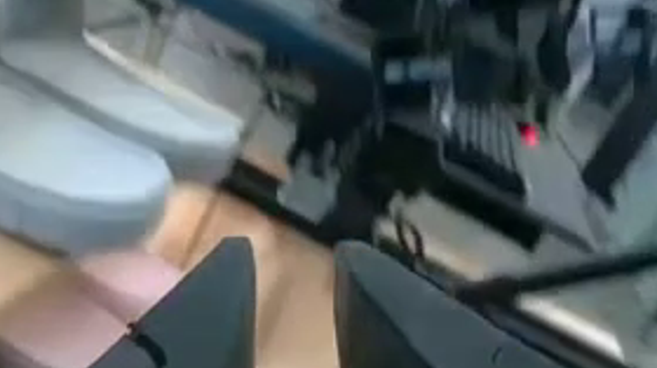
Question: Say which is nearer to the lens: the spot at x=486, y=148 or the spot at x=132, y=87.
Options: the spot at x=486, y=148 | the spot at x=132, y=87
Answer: the spot at x=132, y=87

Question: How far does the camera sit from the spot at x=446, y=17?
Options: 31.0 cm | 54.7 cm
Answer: 54.7 cm

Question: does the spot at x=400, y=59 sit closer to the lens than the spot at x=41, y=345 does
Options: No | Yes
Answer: No

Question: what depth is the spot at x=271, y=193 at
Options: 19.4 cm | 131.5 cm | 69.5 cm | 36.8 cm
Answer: 69.5 cm

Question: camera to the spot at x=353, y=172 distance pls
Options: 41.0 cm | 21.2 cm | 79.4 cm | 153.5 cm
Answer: 79.4 cm

